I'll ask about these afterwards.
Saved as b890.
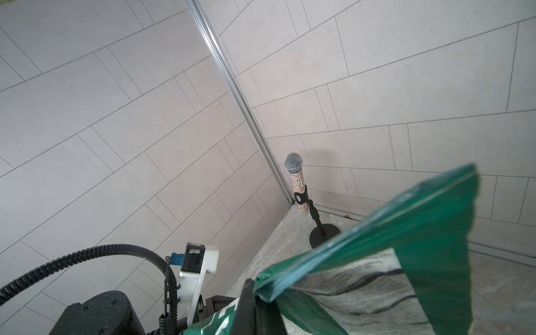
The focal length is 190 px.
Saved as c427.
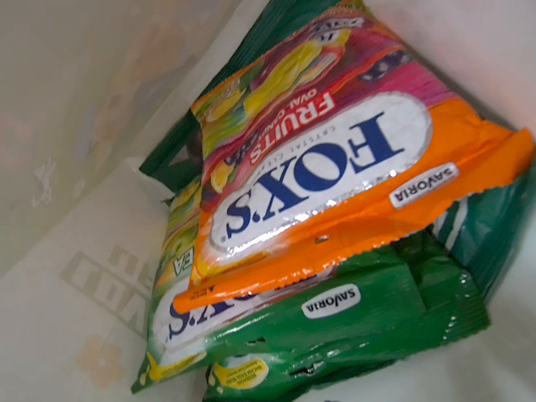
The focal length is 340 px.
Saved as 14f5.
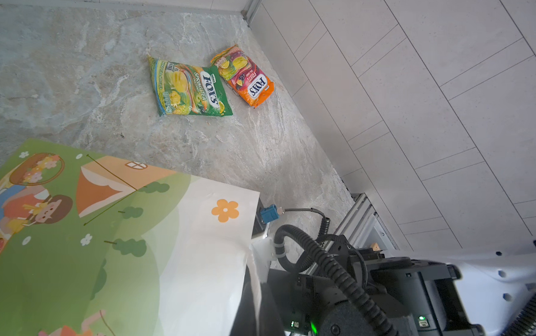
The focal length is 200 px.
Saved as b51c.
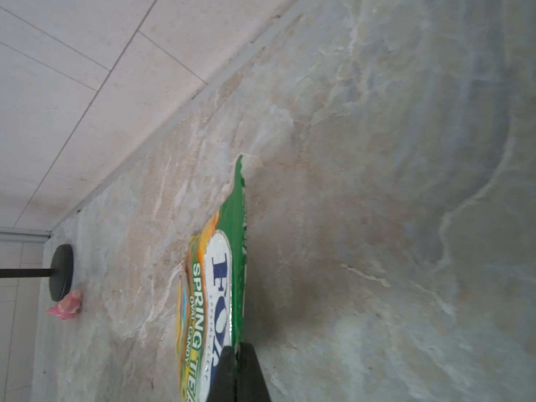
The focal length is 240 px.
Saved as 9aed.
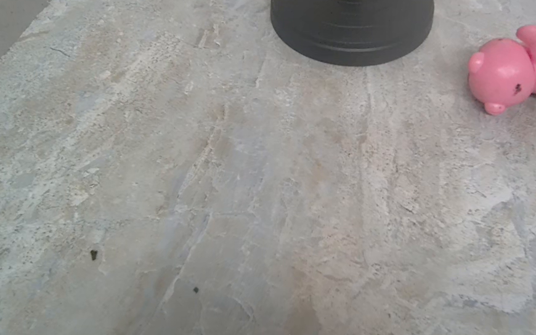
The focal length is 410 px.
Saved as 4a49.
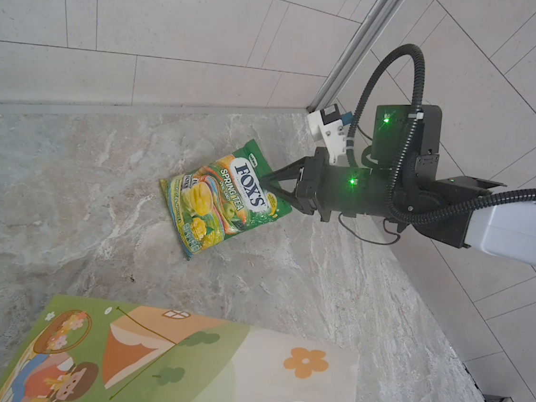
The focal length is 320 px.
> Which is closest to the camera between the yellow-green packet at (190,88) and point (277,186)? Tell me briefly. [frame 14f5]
The nearer one is the yellow-green packet at (190,88).
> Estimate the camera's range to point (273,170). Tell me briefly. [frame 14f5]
Point (273,170) sits about 523 mm away.
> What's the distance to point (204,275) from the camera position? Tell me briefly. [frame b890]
246 mm from the camera.
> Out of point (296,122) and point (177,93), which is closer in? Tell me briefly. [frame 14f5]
I'd say point (177,93).
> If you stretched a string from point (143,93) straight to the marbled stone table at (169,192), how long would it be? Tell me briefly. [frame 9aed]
Roughly 71 mm in a straight line.
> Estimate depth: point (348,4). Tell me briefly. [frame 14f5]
Its depth is about 539 mm.
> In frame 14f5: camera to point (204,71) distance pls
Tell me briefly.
Close to 486 mm.
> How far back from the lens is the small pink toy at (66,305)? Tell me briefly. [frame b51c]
It's roughly 381 mm from the lens.
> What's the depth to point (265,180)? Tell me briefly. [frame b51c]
201 mm or so.
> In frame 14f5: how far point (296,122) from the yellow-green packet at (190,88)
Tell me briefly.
Somewhere around 340 mm.
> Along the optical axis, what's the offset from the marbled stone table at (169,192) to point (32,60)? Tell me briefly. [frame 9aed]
About 69 mm further away.
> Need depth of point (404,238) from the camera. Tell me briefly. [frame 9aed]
About 183 mm from the camera.
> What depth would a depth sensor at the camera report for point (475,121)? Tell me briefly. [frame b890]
Roughly 364 mm from the viewpoint.
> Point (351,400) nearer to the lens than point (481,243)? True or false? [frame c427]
false
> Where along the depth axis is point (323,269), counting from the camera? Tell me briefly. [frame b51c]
160 mm, roughly.
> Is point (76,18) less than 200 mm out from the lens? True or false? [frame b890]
false
